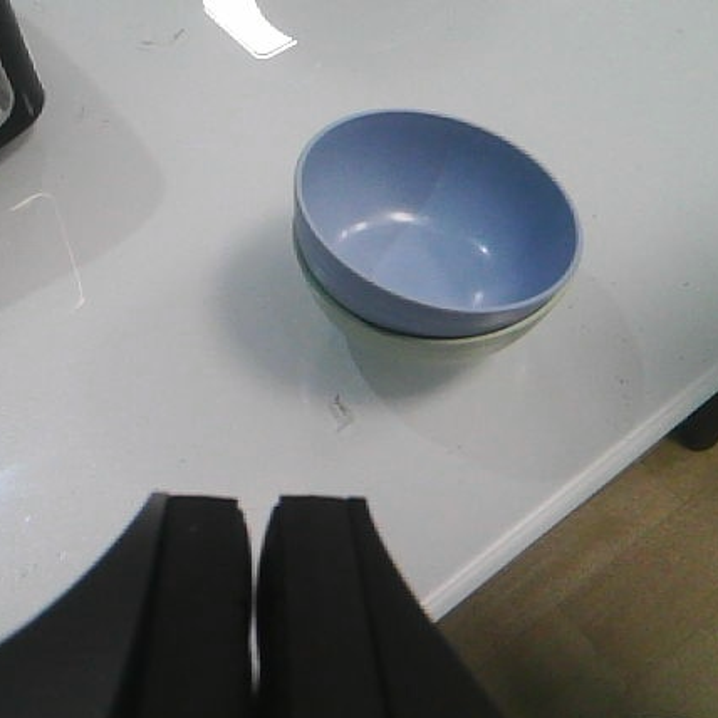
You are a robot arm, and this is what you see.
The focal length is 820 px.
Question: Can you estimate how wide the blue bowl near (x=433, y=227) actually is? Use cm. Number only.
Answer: 13.2

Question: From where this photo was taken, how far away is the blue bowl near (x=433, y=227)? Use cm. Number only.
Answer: 43.3

